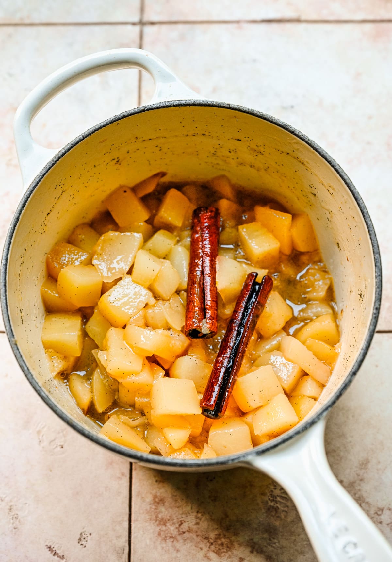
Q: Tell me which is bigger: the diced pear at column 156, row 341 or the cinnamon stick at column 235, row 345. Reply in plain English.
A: For the diced pear at column 156, row 341 versus the cinnamon stick at column 235, row 345, the larger object is the cinnamon stick.
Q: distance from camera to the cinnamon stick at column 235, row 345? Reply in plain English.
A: In this image, the depth of the cinnamon stick at column 235, row 345 is roughly 41 centimetres.
